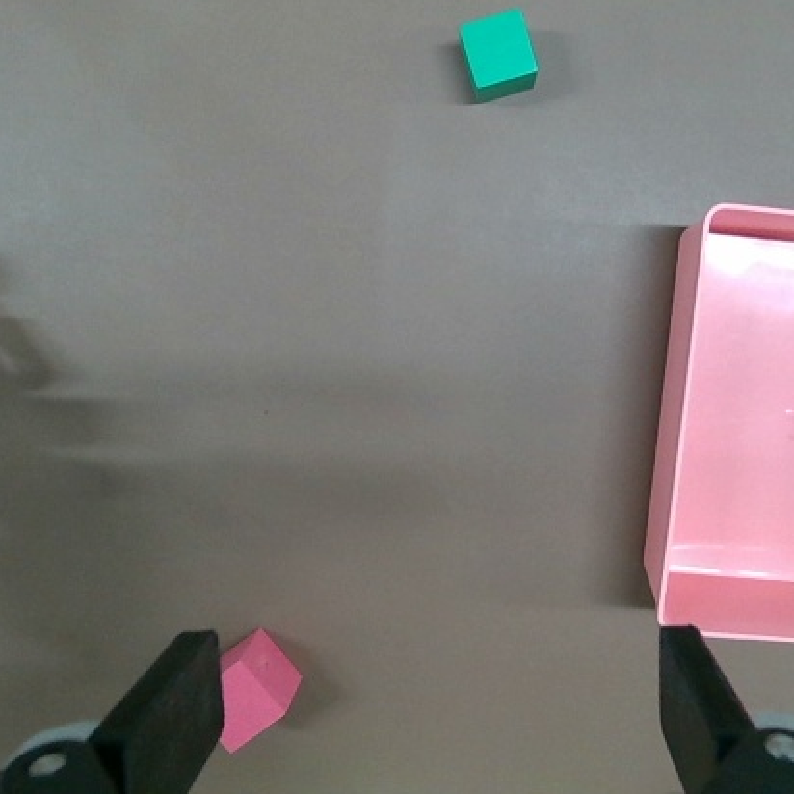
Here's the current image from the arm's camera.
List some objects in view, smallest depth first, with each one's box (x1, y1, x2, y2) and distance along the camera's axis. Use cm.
green cube: [461, 10, 538, 102], 55.7 cm
pink cube: [220, 628, 303, 754], 59.9 cm

